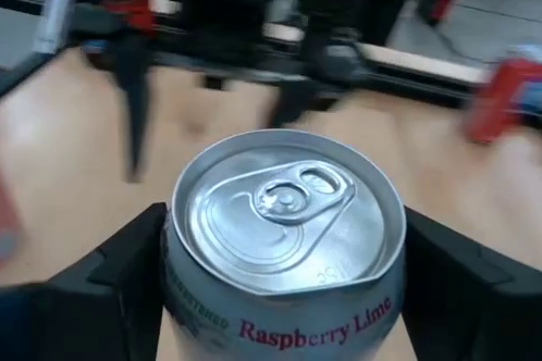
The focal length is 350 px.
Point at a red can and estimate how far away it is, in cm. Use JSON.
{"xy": [527, 72], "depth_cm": 40.2}
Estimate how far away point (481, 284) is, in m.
0.06
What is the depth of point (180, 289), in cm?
8.0
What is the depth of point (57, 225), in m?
0.28
